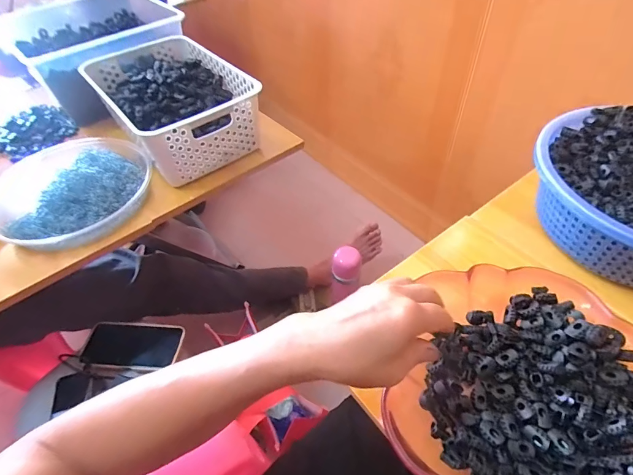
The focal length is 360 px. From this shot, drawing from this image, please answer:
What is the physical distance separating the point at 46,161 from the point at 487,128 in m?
0.83

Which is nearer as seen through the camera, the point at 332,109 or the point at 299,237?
the point at 332,109

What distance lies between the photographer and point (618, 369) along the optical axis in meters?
0.33

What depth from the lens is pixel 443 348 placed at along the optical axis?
0.37 meters

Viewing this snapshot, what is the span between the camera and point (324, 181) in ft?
4.27

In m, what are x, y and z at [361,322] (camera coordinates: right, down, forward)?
(0.031, 0.059, 0.254)

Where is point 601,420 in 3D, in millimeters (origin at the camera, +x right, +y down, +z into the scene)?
(249, 160, 318)

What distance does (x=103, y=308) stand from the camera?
70.1 centimetres

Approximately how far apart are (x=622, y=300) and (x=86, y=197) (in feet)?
2.34

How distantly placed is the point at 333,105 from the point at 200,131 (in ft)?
2.01

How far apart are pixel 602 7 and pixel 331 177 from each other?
856mm

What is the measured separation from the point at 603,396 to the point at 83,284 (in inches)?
29.74

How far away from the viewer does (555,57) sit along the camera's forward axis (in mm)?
600

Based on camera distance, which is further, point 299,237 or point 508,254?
point 299,237

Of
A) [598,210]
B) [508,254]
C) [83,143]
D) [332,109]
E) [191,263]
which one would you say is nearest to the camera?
[598,210]

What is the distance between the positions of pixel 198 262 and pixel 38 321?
291 mm

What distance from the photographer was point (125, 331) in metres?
0.63

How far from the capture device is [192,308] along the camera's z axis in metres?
0.82

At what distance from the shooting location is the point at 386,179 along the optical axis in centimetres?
112.7

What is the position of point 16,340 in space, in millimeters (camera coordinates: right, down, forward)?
(-513, 177, 624)

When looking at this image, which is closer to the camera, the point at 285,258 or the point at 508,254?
the point at 508,254

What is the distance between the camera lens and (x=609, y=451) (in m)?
0.30

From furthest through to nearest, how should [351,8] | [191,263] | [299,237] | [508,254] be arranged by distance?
[299,237] → [351,8] → [191,263] → [508,254]
